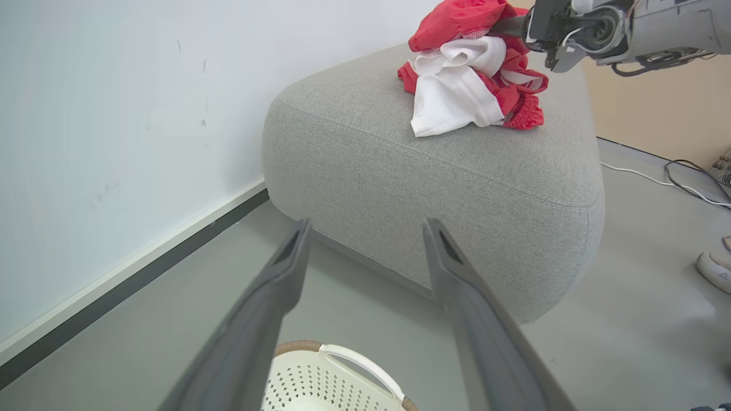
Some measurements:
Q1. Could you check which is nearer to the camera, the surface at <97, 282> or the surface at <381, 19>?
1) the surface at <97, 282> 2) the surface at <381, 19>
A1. 1)

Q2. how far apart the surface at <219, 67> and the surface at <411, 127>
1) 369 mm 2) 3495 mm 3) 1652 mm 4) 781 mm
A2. 1)

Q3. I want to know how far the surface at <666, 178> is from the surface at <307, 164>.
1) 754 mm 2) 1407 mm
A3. 2)

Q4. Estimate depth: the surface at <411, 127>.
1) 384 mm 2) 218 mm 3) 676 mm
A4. 1)

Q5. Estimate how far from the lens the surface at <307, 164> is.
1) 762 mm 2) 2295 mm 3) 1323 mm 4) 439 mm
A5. 4)

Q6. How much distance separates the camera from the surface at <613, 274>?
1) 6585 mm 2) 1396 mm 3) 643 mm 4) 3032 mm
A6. 3)

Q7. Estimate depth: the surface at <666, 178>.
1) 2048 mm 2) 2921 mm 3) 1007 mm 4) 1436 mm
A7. 3)

